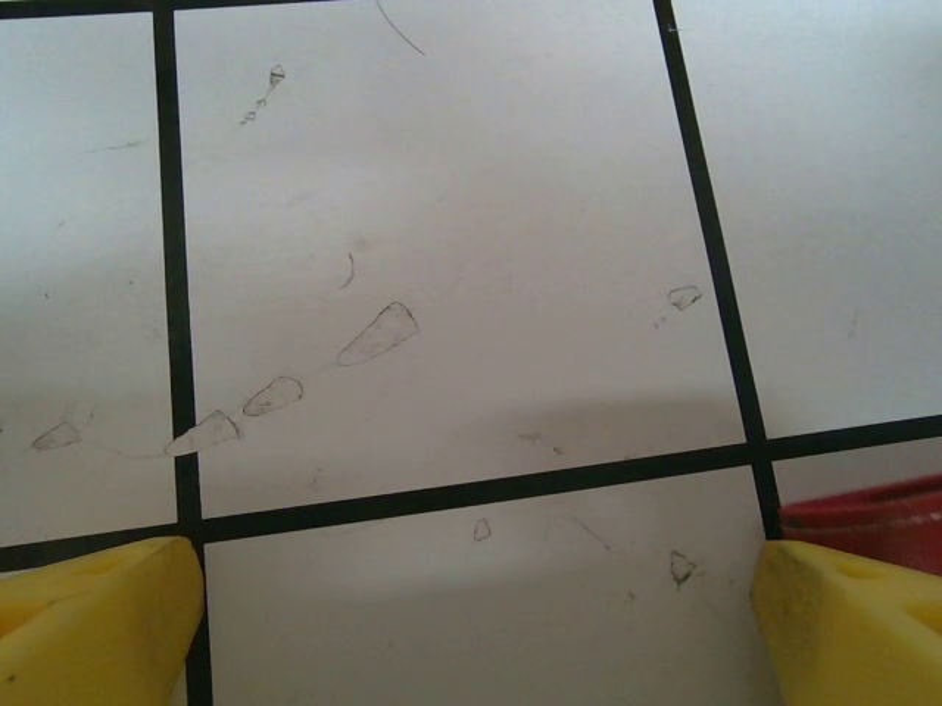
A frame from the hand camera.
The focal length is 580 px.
> For the fingers to point straight at the red card holder near 872,518, how much horizontal and vertical travel is needed?
A) right by 61 mm / up by 10 mm
B) left by 61 mm / up by 10 mm
A) right by 61 mm / up by 10 mm
> i need the depth for the red card holder near 872,518
A) 38 mm
B) 90 mm
C) 138 mm
D) 58 mm
B) 90 mm
